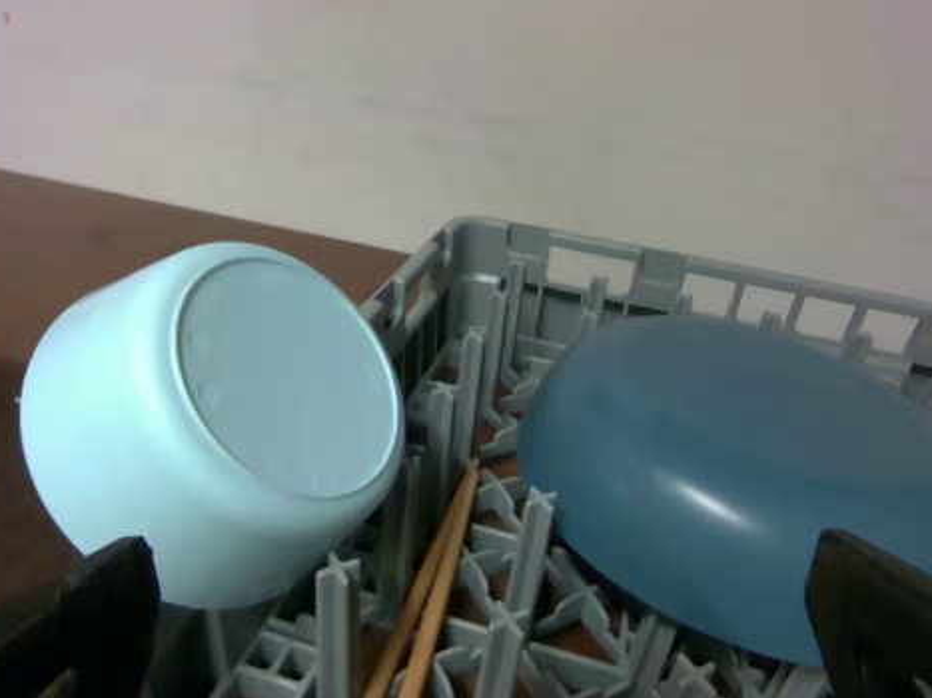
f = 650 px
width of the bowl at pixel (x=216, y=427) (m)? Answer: 0.111 metres
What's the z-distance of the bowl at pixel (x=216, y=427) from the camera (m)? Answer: 0.168 metres
